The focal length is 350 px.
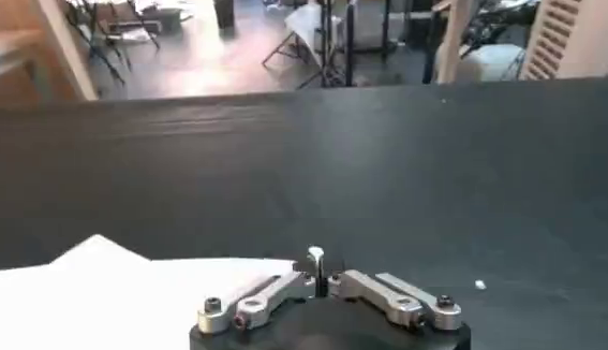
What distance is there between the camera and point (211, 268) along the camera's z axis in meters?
0.227

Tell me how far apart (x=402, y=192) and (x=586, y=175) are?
0.157m

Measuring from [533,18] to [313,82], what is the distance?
5.972ft

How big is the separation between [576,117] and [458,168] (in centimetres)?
17.8

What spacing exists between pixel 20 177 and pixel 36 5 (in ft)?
2.465

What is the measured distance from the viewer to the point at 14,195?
0.308 metres

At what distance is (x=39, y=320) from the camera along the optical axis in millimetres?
201

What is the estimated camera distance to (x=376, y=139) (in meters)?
0.359

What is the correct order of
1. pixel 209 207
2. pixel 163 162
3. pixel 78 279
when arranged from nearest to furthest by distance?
pixel 78 279
pixel 209 207
pixel 163 162

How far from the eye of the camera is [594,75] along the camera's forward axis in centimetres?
90.6

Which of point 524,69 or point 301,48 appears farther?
point 301,48

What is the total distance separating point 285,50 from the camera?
3.786 meters

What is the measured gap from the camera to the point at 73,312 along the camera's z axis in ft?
0.669

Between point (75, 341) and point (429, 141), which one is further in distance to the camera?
point (429, 141)

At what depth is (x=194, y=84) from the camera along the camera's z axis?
3113 mm

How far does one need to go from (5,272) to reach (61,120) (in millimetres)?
267

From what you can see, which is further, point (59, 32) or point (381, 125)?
point (59, 32)

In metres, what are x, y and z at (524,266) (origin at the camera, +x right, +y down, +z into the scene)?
(0.139, 0.058, 0.219)

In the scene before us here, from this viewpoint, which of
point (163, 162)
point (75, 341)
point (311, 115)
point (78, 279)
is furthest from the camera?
point (311, 115)

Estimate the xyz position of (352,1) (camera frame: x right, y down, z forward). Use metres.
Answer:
(0.266, -0.951, 1.929)

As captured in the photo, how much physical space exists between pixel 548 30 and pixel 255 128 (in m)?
1.158

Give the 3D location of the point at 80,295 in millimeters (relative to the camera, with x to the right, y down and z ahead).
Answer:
(-140, 75, 214)

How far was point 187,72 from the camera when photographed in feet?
11.143
